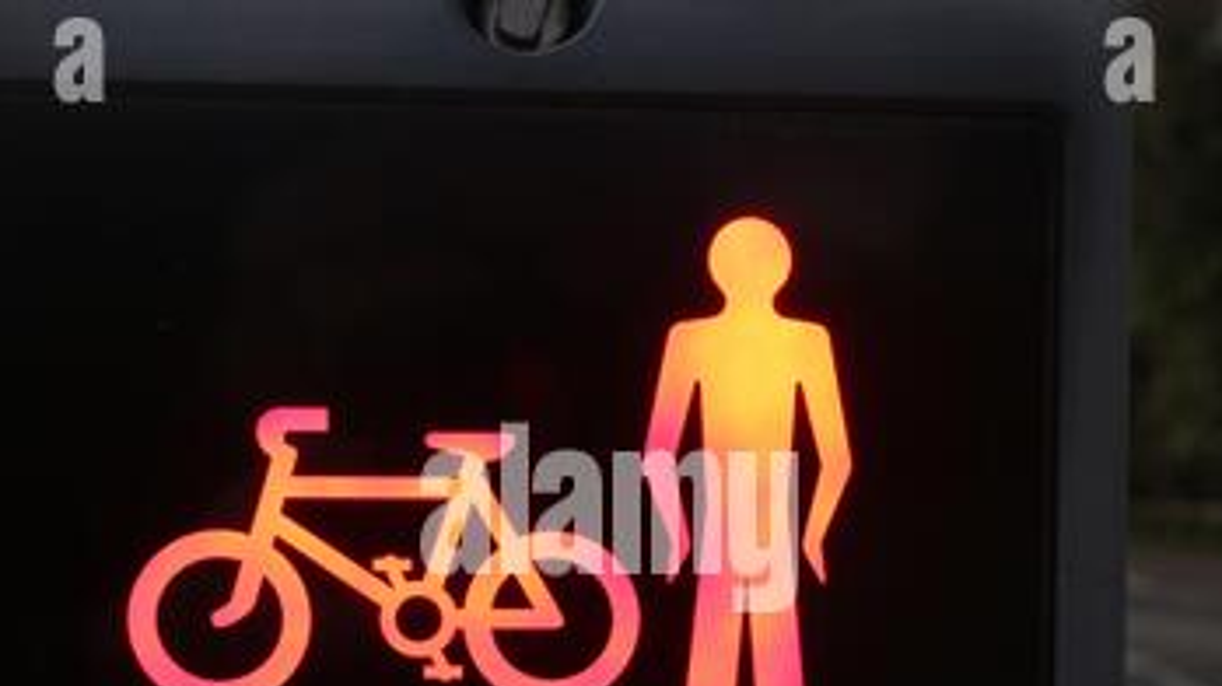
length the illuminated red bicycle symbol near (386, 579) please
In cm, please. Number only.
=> 8.3
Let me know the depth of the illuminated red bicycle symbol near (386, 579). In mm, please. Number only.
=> 569
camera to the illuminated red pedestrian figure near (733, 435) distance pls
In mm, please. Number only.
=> 572
